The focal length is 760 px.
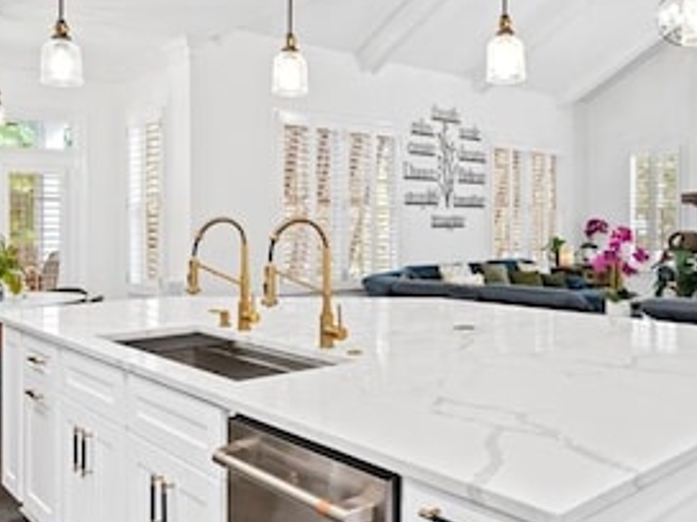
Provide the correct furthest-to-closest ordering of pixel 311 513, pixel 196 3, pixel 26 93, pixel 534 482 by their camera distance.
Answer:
pixel 26 93
pixel 196 3
pixel 311 513
pixel 534 482

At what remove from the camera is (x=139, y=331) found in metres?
2.87

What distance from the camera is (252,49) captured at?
6942 mm

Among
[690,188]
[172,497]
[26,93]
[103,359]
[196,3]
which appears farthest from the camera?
[690,188]

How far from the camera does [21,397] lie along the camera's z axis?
3322 millimetres

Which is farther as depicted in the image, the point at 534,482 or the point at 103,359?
the point at 103,359

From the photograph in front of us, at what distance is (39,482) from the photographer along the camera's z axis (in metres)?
3.12

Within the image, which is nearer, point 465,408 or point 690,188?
point 465,408

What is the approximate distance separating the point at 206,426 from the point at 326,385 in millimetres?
313

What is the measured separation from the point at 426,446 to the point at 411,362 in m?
0.82

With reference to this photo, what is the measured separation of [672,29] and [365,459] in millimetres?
4373

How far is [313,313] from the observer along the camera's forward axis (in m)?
3.36

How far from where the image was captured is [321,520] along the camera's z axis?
1.52m

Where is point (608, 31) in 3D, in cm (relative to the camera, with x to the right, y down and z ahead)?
(321, -282, 895)

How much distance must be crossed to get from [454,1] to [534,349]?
5697mm

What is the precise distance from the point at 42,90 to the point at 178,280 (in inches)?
90.9

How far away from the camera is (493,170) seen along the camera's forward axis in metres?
9.37

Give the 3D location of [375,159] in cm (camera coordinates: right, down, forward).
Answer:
(32, -107, 801)

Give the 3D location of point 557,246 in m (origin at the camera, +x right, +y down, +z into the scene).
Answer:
(2.74, -0.18, 9.61)

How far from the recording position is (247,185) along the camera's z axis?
694 centimetres

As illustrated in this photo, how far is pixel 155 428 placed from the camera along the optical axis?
2192mm

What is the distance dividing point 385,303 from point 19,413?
5.36ft

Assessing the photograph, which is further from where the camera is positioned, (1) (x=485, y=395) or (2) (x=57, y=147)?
(2) (x=57, y=147)
